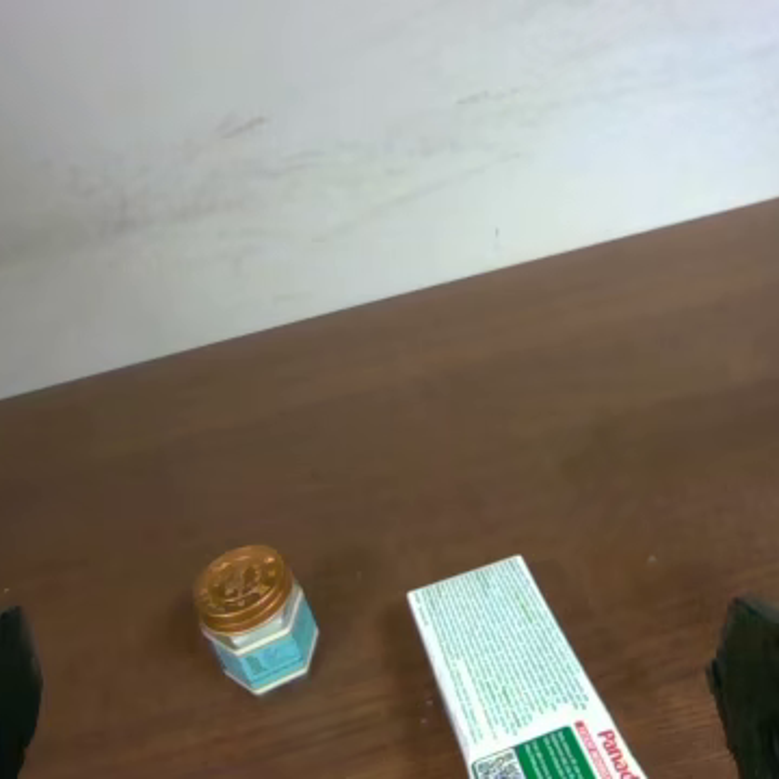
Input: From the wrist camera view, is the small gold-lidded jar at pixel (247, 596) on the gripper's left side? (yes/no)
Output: Yes.
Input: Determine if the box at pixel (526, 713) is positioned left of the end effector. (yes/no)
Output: No.
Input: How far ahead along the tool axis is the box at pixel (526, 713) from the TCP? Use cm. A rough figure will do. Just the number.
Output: 9
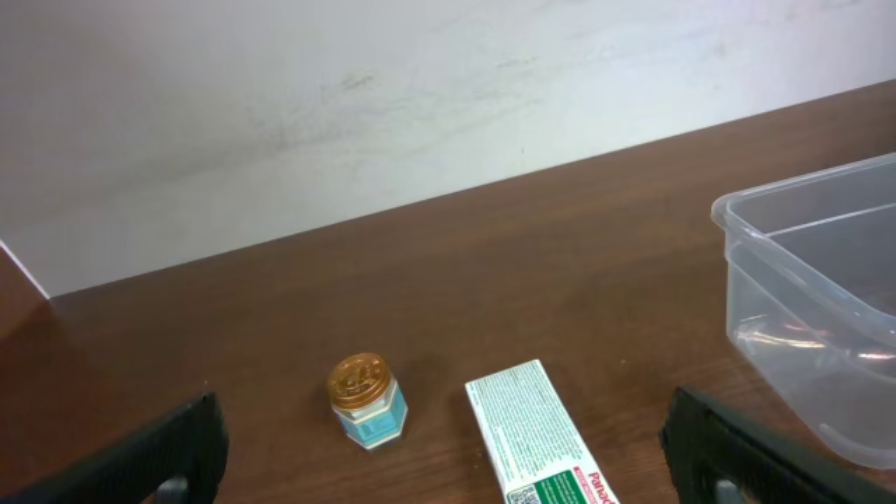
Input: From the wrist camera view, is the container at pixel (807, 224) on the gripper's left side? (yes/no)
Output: No.
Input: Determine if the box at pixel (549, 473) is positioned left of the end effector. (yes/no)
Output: No.
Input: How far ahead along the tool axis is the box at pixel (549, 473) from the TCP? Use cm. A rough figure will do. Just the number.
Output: 8
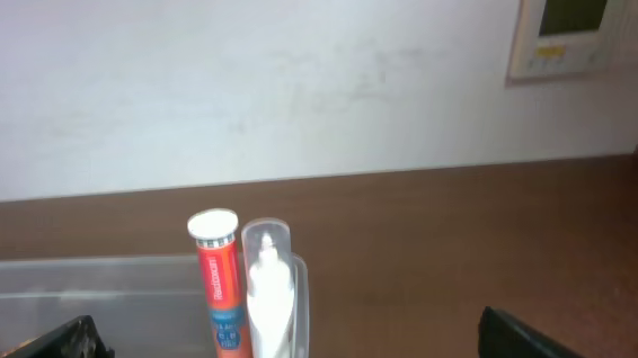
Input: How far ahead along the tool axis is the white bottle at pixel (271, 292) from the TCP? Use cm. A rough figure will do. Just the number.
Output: 11
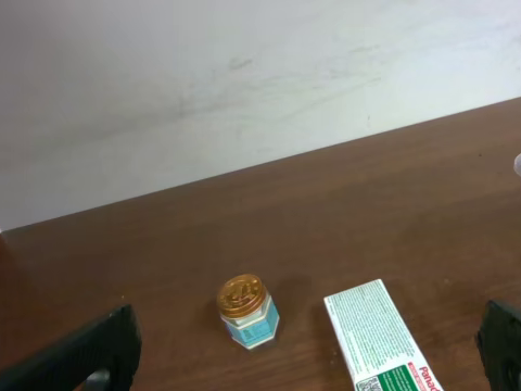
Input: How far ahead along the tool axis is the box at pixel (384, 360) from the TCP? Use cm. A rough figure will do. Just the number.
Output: 9
